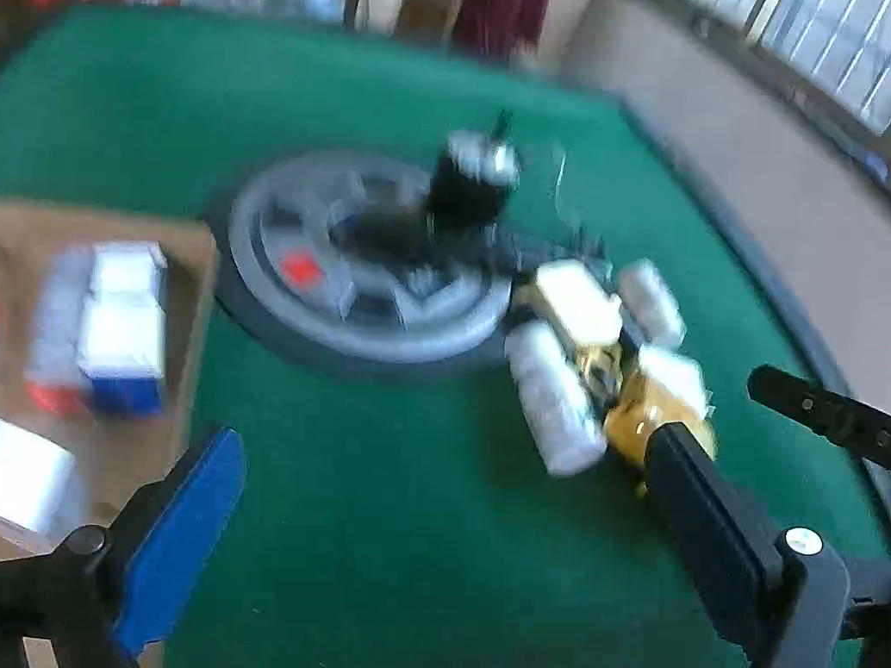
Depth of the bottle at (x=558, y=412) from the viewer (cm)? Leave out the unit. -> 25.8
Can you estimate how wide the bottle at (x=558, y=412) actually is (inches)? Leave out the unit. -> 1.3
